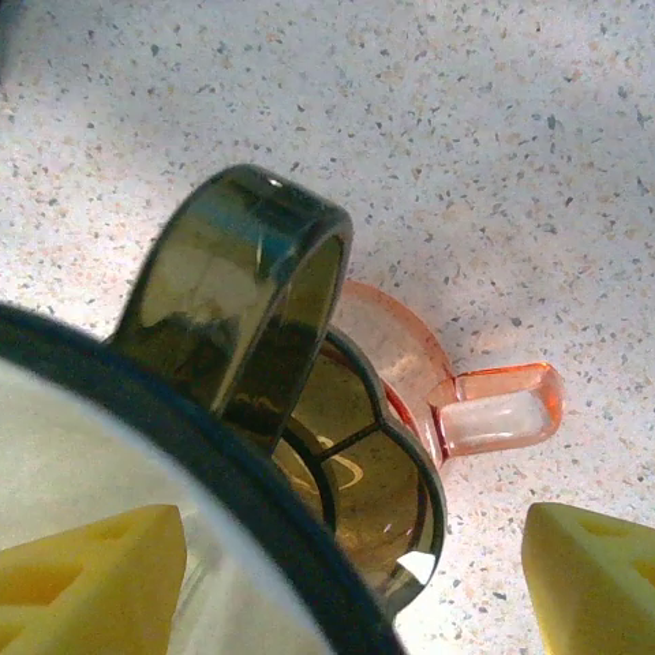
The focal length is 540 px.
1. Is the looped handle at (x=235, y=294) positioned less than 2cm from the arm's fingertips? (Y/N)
N.
